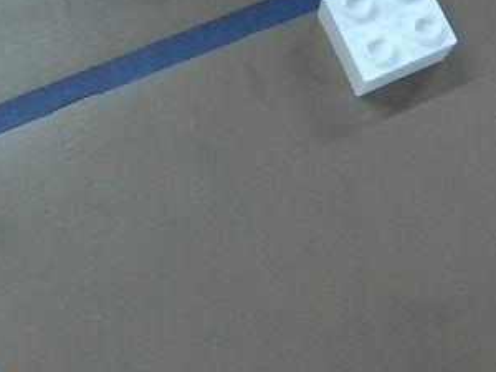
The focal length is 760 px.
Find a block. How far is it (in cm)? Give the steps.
Location: (386, 22)
Edges: (334, 48), (437, 2)
Apparent size = sqrt((437 - 334)^2 + (48 - 2)^2) = 113 px
True size: about 3.5 cm
Depth = focal length * true size / apparent size = 760 * 3.5 / 113 = 23.5 cm
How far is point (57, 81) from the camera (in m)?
0.27
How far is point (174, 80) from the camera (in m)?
0.26
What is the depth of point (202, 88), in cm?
26.1
